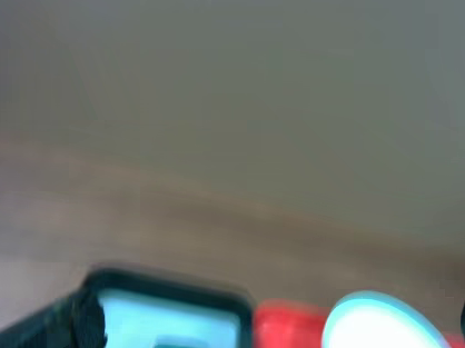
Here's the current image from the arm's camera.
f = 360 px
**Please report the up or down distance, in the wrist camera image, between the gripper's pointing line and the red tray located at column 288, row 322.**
down by 29.7 centimetres

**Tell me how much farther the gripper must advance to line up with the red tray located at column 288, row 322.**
26.3 centimetres

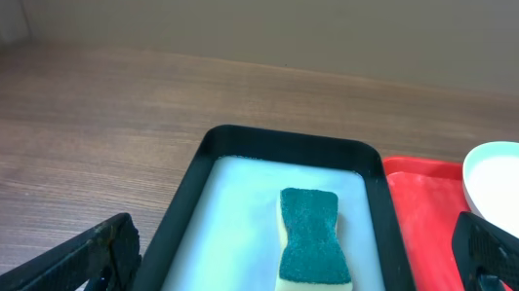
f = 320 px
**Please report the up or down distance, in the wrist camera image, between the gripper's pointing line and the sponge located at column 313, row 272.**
down by 12.6 centimetres

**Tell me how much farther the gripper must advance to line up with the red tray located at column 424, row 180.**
22.9 centimetres

